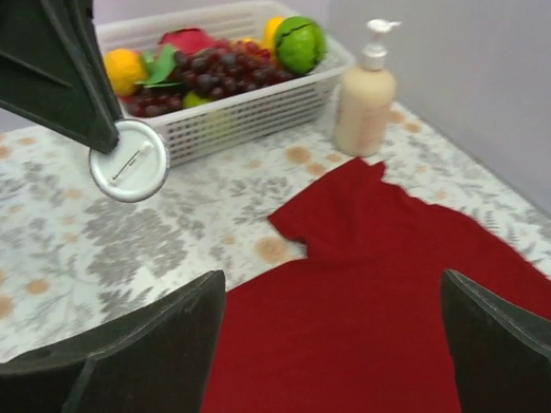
**Where is the red shirt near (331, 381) left-right relative to the gripper fingers, and how far?**
3 mm left

**I'd like the distance from the camera to the red shirt.**
404 mm

